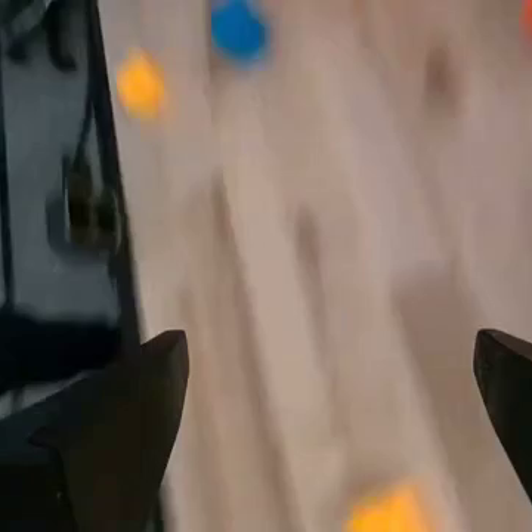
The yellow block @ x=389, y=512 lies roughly 18 centimeters from the fingertips.
